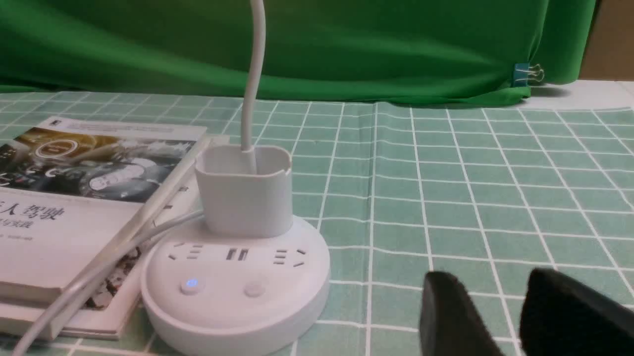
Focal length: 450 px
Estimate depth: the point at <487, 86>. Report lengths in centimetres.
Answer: 63.7 cm
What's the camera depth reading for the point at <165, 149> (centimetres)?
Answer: 45.3 cm
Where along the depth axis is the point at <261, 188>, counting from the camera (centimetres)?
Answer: 32.1 cm
